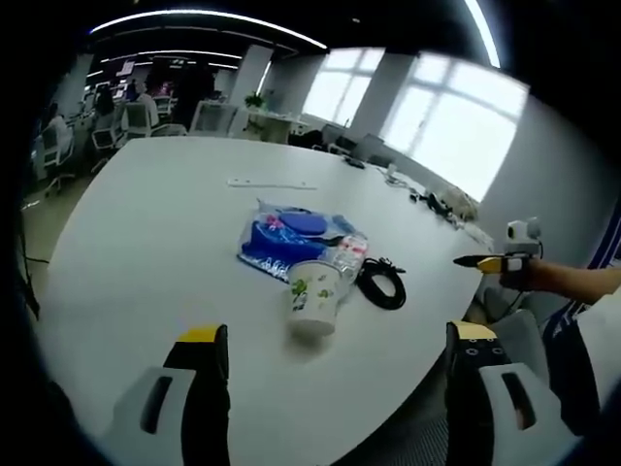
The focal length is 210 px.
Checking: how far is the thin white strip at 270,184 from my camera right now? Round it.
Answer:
about 22 in
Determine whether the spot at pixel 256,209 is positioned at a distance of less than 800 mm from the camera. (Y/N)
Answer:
Y
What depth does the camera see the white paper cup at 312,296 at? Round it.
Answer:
about 9 in
